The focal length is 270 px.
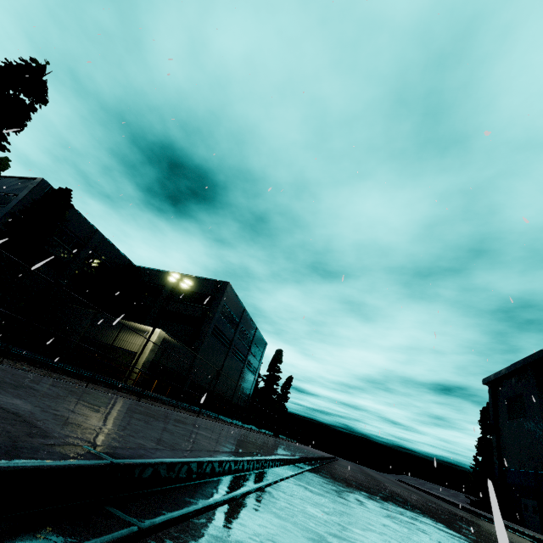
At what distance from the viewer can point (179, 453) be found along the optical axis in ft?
9.69

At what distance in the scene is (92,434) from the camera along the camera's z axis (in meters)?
2.54

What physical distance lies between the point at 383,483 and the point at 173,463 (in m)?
25.2

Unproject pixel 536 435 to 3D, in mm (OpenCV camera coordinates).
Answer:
(27740, 17177, 28406)

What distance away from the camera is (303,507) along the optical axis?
395cm

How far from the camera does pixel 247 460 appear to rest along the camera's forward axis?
15.0ft

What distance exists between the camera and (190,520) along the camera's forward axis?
2.19m

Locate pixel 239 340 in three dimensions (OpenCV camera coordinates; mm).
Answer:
(-5035, 10944, 42969)

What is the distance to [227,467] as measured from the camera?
3818mm

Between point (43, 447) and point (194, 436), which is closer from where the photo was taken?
point (43, 447)

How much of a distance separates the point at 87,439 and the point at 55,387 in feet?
12.7

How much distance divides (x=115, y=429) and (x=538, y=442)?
41.6m

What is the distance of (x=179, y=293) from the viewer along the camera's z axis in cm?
3716

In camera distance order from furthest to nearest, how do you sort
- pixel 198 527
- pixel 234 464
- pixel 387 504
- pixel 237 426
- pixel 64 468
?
pixel 237 426
pixel 387 504
pixel 234 464
pixel 198 527
pixel 64 468

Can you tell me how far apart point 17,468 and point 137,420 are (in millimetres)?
3736

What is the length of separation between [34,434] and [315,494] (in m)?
5.43

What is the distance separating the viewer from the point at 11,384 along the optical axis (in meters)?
3.69

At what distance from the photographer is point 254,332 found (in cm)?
4853

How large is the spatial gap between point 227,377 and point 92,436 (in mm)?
40536

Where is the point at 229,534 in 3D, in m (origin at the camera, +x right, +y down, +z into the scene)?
(-0.34, 2.11, 2.18)

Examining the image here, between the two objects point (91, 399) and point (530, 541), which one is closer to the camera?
point (91, 399)

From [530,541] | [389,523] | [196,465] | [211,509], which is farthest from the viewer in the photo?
[530,541]
